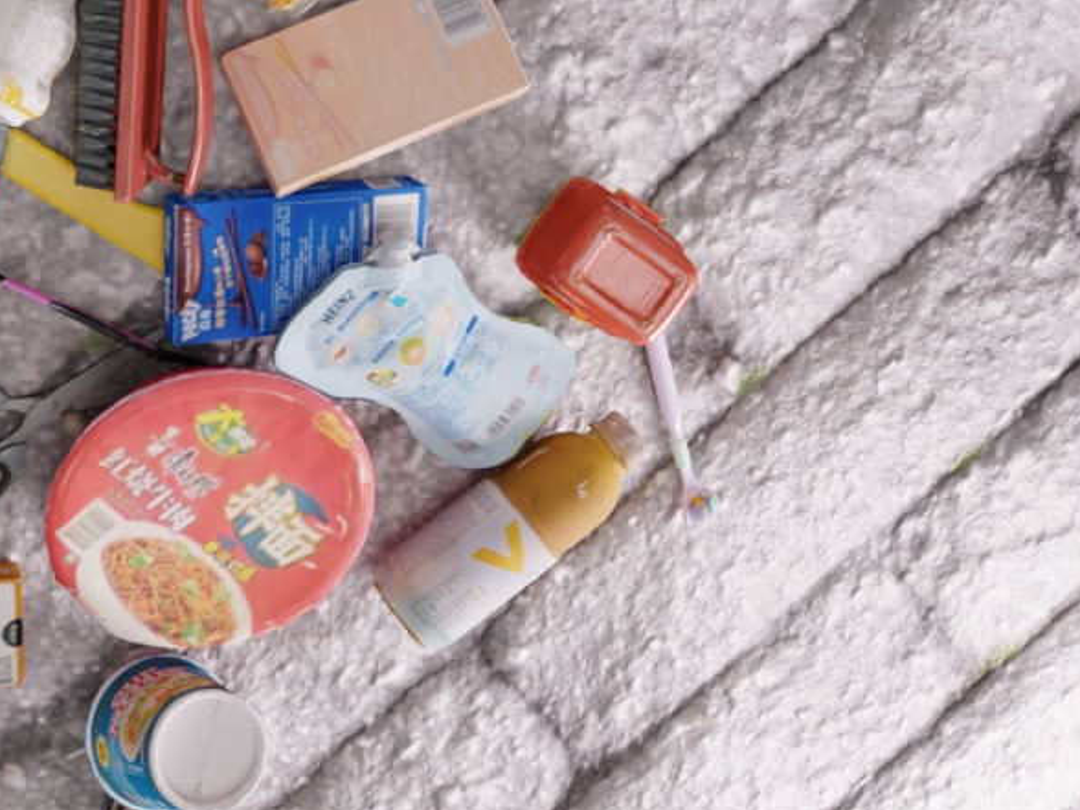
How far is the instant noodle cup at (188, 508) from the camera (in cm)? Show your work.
Edges: (45, 508), (374, 508)
Real span: about 19.3 cm
Span in the image = 374 - 45 = 329 px
Focal length: about 1690 px
Depth = focal length * real span / span in the image = 1690 * 19.3 / 329 = 99.1 cm
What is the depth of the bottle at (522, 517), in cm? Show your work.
Edges: (396, 618), (634, 430)
Real span: about 19.0 cm
Span in the image = sqrt((634 - 396)^2 + (618 - 430)^2) = 303 px
Depth = focal length * real span / span in the image = 1690 * 19.0 / 303 = 106.0 cm
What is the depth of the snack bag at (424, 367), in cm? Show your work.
Edges: (319, 290), (553, 417)
Real span: about 15.8 cm
Span in the image = sqrt((553 - 319)^2 + (417 - 290)^2) = 266 px
Depth = focal length * real span / span in the image = 1690 * 15.8 / 266 = 100.4 cm
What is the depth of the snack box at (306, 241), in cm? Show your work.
Edges: (164, 262), (424, 242)
Real span: about 15.1 cm
Span in the image = sqrt((424 - 164)^2 + (262 - 242)^2) = 261 px
Depth = focal length * real span / span in the image = 1690 * 15.1 / 261 = 97.8 cm
